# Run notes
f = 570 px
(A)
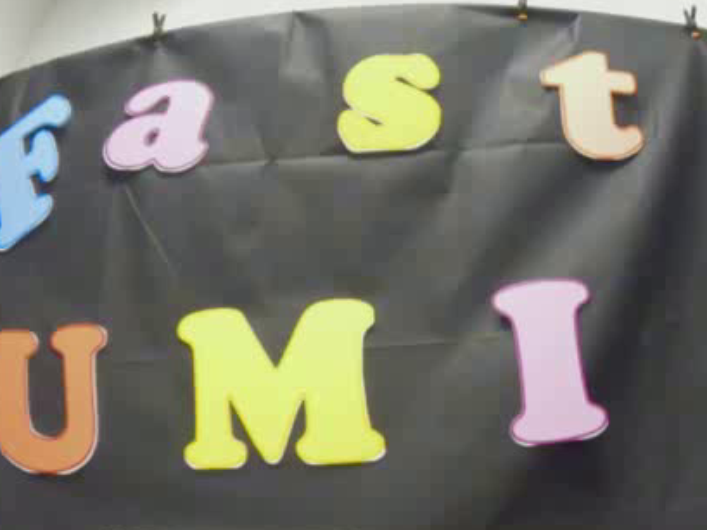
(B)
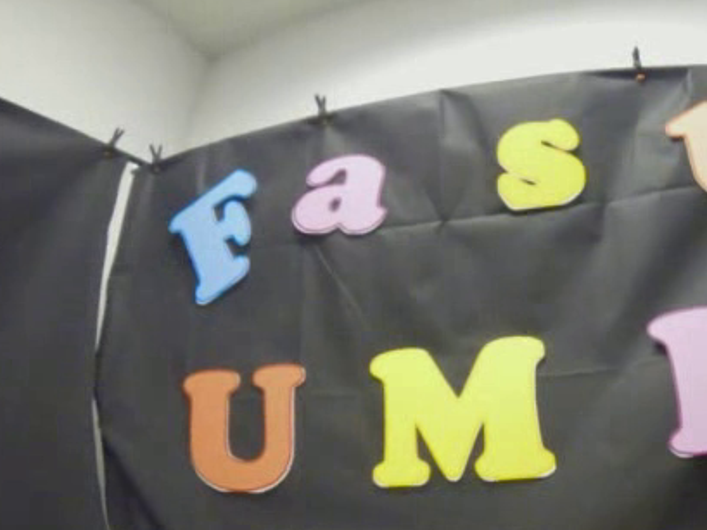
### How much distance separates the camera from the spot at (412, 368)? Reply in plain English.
It's about 1.044 metres away.

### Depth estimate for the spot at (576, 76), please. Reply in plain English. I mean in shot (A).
Its depth is about 0.972 metres.

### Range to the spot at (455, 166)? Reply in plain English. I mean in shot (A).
It's 0.959 metres away.

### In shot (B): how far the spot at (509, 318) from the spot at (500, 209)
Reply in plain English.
Approximately 0.266 metres.

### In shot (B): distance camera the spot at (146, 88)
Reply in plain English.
About 2.214 metres from the camera.

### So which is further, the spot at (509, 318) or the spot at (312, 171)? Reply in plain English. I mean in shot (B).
The spot at (312, 171) is deeper.

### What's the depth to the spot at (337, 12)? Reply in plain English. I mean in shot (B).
Close to 2.292 metres.

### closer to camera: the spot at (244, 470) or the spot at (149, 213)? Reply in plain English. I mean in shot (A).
It looks like the spot at (244, 470) is nearer.

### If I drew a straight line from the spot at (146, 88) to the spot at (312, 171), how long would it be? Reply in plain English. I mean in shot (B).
It comes to 1.368 metres.

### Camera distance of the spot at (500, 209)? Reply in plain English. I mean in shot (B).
The spot at (500, 209) sits about 1.112 metres away.

